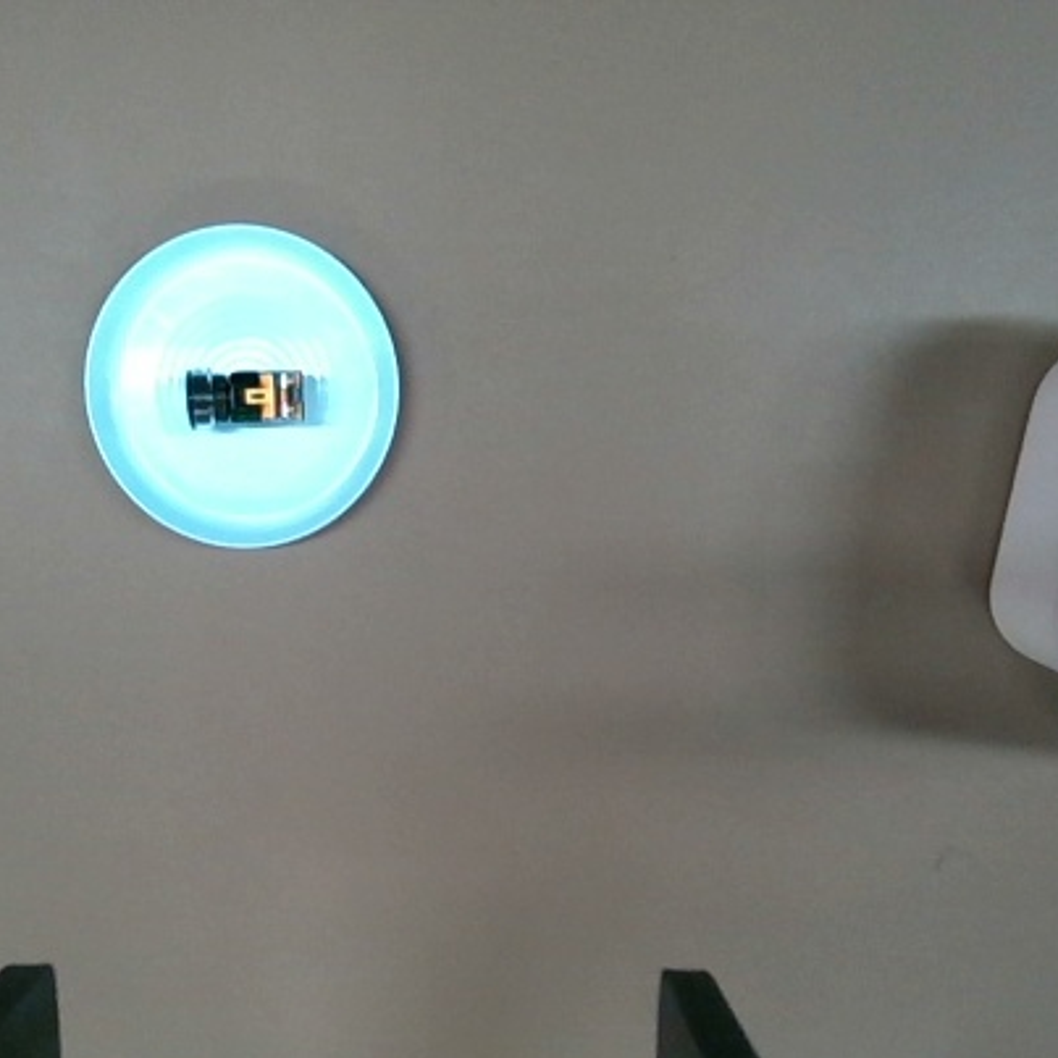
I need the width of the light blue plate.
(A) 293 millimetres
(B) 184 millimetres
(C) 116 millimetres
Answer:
(B) 184 millimetres
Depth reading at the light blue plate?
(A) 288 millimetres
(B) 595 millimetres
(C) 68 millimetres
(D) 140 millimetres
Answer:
(B) 595 millimetres
